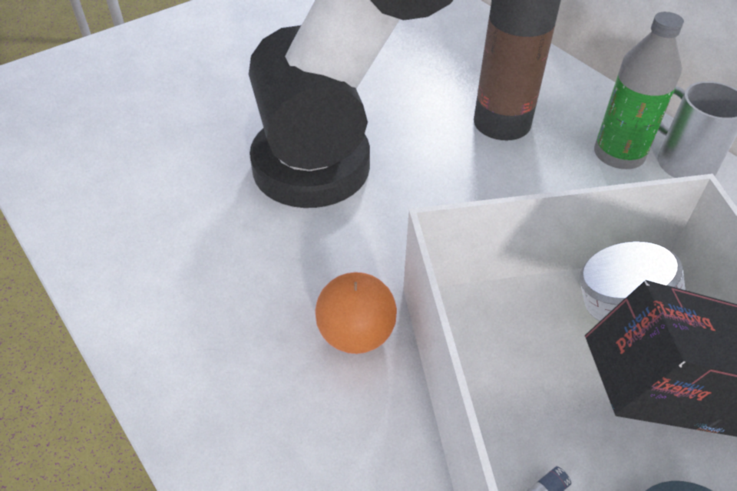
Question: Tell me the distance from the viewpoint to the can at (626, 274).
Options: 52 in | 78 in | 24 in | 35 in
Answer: 24 in

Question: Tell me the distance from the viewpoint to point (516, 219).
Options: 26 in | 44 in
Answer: 26 in

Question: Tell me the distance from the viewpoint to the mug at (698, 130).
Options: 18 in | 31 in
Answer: 31 in

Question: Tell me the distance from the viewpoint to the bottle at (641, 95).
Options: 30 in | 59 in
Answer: 30 in

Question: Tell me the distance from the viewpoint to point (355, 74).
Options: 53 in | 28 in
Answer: 28 in

